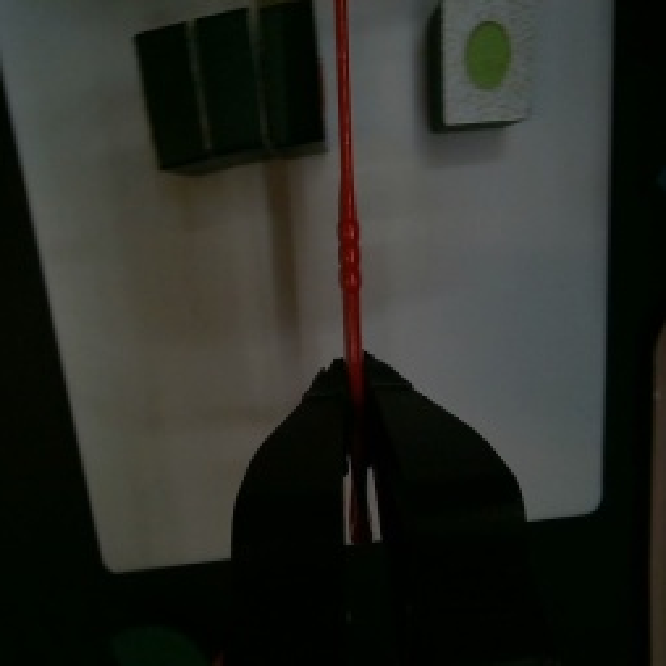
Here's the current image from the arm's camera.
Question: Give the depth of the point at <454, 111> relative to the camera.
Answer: 6.3 inches from the camera.

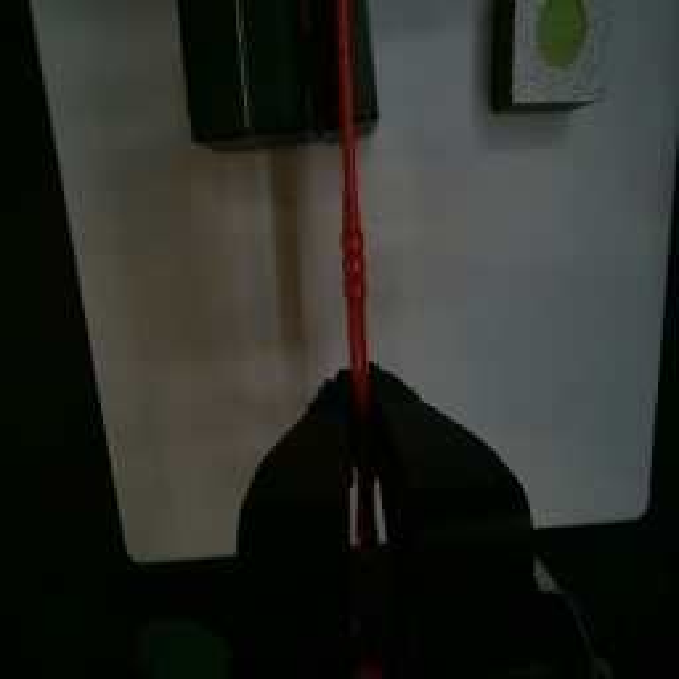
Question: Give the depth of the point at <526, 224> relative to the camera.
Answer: 7.1 inches from the camera.

